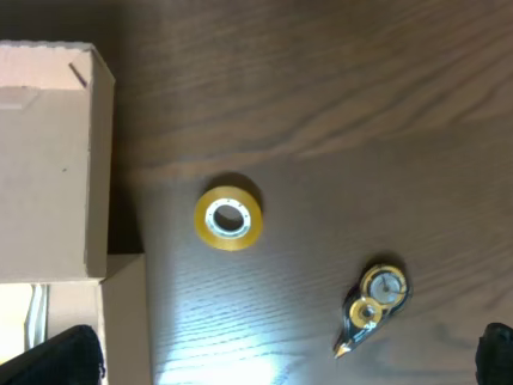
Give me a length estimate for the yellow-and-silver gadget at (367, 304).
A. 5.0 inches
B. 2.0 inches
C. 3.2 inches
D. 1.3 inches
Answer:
C
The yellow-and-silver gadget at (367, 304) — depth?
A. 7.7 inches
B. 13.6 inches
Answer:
B
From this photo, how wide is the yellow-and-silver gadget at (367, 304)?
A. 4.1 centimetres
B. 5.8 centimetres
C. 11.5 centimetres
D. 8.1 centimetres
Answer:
A
